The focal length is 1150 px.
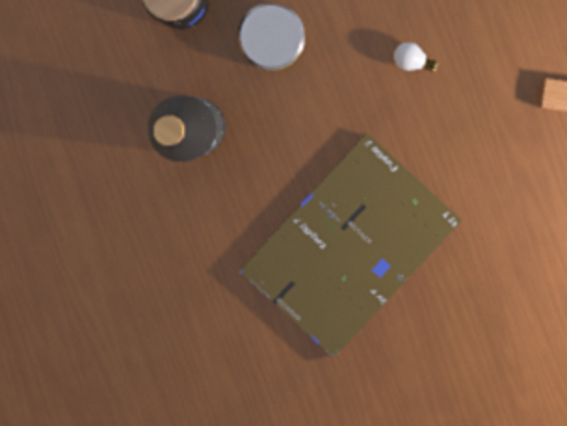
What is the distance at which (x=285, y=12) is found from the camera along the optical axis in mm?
1442

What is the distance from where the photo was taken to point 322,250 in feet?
4.877

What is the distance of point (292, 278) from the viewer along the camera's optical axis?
149.1 centimetres

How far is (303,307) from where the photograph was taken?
1.494 m

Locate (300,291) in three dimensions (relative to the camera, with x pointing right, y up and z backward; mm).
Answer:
(22, -101, -1492)

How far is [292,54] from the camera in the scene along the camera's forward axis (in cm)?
144.7

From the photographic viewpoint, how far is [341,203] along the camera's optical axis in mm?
1481

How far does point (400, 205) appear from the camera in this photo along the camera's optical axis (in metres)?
1.479

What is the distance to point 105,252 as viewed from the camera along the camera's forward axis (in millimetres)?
1510

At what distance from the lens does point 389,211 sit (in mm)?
1480

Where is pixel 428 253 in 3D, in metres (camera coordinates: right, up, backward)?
(0.187, -0.053, -1.484)
